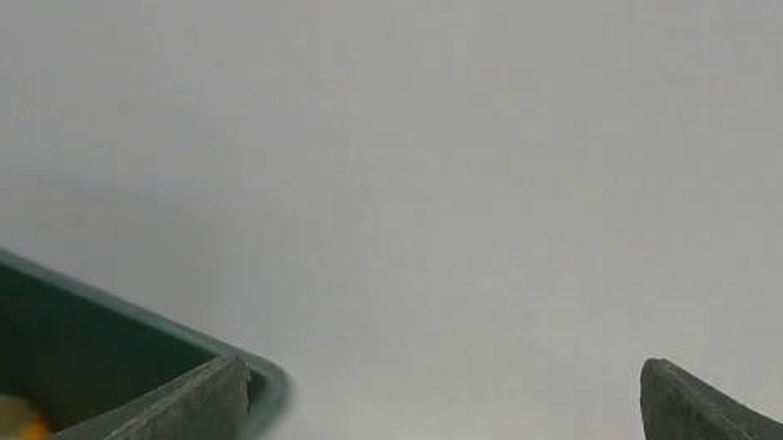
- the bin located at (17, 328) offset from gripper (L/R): Left by 30.2 centimetres
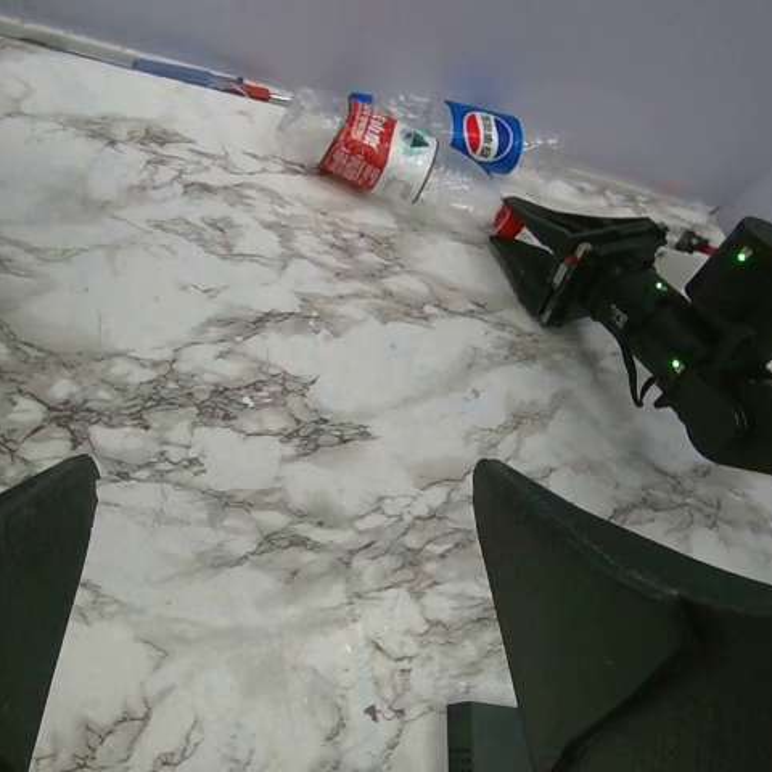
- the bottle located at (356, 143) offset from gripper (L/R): Right by 4.3 centimetres
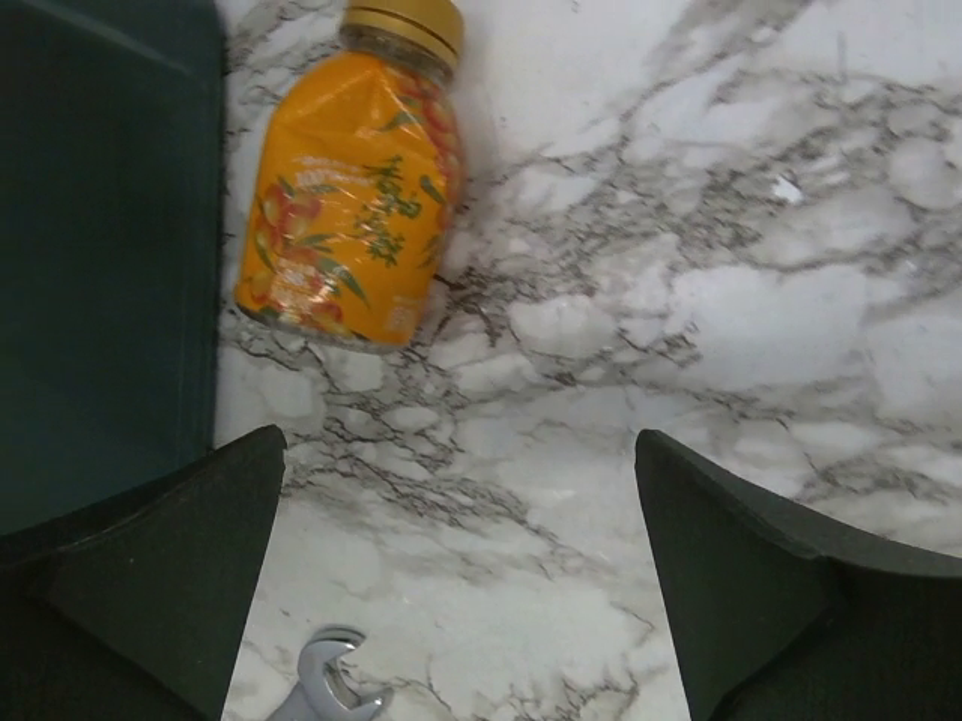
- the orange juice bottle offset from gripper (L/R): Left by 3.3 centimetres
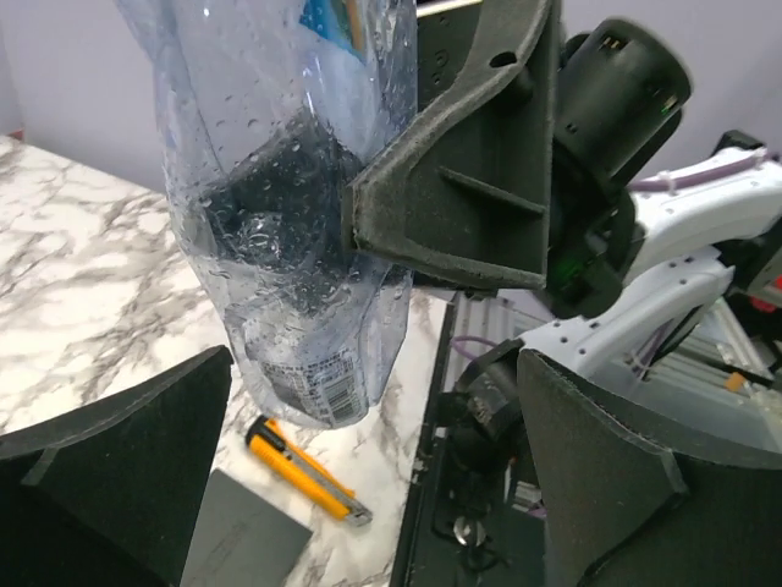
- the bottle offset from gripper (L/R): Left by 1.5 centimetres
